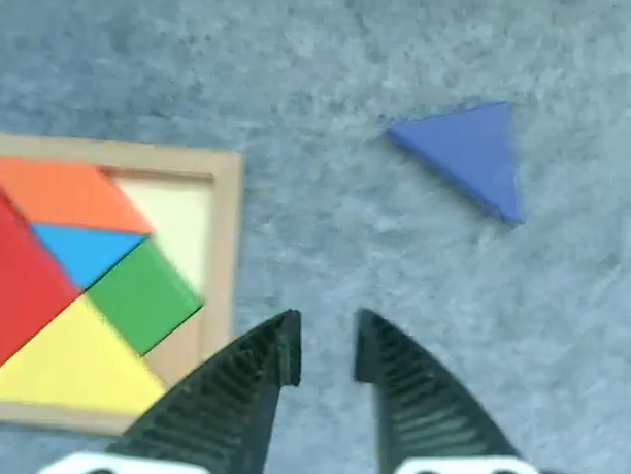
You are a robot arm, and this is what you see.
[request] I want to know how far the spot at pixel column 22, row 28 is from the loose blue triangle seen at column 468, row 154. Use centimeters. Roughly is fine.
[reply] 19
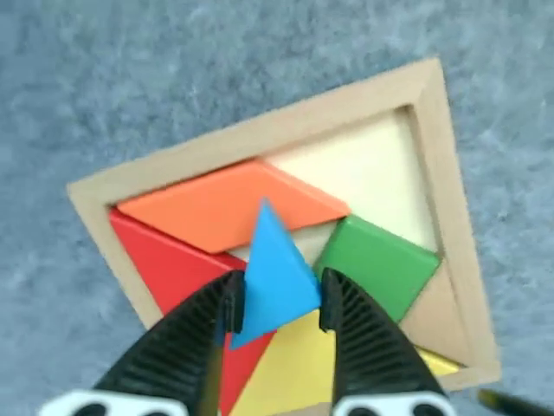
[request] I want to know how far the spot at pixel column 352, row 48 is from the blue triangle seen at column 275, row 265. Use centimeters. Roughly is fine.
[reply] 7
